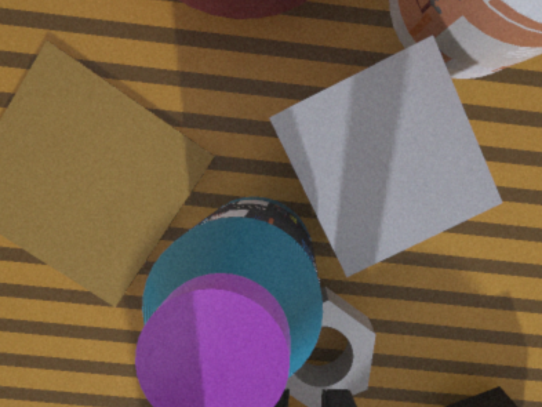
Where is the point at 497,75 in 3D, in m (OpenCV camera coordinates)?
(0.087, -0.049, 0.195)

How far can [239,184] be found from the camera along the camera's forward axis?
0.204 meters

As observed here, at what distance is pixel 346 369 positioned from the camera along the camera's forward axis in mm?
192

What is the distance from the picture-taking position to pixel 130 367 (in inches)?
8.41

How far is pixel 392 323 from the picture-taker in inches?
8.13

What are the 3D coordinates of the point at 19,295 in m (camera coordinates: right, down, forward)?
(-0.101, 0.038, 0.213)

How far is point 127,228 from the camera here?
20.5 cm

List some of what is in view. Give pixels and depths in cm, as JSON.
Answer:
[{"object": "bottle", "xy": [229, 316], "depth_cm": 9.8}, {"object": "tile", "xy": [82, 175], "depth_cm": 20.4}, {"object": "nut", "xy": [346, 363], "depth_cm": 19.6}, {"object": "block", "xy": [388, 156], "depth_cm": 14.2}]

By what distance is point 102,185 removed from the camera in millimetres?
204

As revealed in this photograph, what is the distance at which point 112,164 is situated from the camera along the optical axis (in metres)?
0.203

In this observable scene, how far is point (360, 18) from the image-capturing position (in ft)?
0.643
